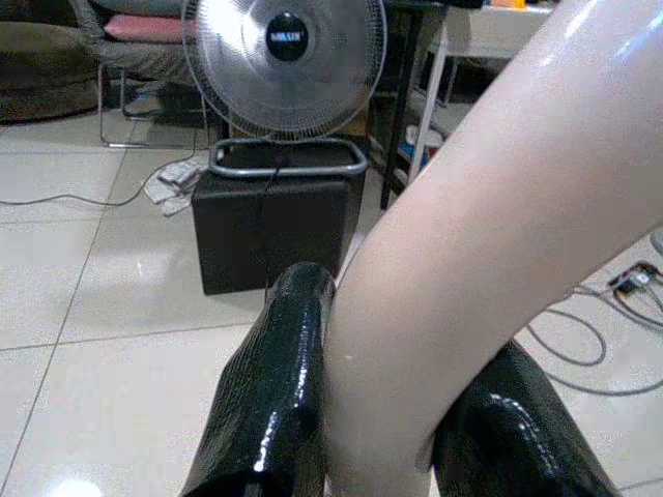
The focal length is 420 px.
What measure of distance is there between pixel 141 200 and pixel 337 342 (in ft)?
4.761

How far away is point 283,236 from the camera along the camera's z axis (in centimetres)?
100.3

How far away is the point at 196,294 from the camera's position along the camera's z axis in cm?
104.2

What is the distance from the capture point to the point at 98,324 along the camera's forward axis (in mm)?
949

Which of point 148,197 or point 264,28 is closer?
point 264,28

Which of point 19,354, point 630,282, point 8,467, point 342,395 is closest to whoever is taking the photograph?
point 342,395

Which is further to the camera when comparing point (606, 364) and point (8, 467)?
point (606, 364)

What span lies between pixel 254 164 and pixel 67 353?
1.903ft

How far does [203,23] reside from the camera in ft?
2.765

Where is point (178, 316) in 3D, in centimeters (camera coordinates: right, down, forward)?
(-36.0, 17.2, 98.1)

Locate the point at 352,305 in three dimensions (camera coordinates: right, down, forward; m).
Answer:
(0.003, 0.009, 0.061)

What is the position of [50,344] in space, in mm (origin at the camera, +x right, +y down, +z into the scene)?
(-613, 220, 902)

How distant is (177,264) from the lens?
112.9 centimetres

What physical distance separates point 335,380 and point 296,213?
3.028 ft

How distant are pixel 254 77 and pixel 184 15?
0.180 m

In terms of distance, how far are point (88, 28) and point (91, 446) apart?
140.8 centimetres

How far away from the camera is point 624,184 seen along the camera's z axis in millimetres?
68

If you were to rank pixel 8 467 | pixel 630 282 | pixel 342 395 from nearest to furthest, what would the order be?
pixel 342 395 → pixel 8 467 → pixel 630 282

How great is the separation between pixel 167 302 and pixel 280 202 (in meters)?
0.378

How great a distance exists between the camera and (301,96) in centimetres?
90.9

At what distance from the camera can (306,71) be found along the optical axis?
890 mm

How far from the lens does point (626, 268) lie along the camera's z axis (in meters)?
1.250

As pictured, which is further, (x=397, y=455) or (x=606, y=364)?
(x=606, y=364)
